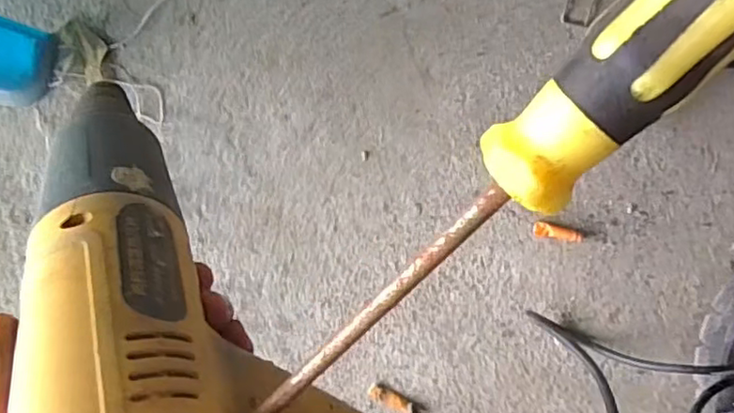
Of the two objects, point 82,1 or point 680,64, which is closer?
point 680,64

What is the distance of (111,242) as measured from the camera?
241 millimetres

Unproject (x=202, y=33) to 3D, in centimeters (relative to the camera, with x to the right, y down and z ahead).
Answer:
(-12.8, -13.4, 49.1)

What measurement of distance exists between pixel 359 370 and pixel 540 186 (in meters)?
0.377

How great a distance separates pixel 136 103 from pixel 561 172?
42.2 cm

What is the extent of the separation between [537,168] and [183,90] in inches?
15.87

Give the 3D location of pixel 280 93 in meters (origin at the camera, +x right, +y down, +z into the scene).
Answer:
(-0.067, -0.087, 0.487)

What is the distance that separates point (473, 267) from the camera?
1.576 ft

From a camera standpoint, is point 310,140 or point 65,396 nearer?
point 65,396

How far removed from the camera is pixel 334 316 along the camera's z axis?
499 mm

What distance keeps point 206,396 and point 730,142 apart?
1.328ft

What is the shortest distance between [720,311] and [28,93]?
1.793 feet

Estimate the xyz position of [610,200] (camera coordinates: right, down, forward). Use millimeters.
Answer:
(178, -4, 463)

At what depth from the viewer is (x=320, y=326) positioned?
50.1cm

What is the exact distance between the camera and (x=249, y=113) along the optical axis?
49.1cm

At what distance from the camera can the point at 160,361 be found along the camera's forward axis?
21.1 centimetres

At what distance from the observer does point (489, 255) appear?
478mm

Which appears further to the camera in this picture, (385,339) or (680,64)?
(385,339)

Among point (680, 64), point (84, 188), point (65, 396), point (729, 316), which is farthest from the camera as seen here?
point (729, 316)

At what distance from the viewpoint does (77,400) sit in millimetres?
192

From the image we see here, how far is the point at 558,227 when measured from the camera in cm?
46.4

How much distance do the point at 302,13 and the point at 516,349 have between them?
30.3cm

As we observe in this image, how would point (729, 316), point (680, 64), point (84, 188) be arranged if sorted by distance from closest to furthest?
point (680, 64)
point (84, 188)
point (729, 316)
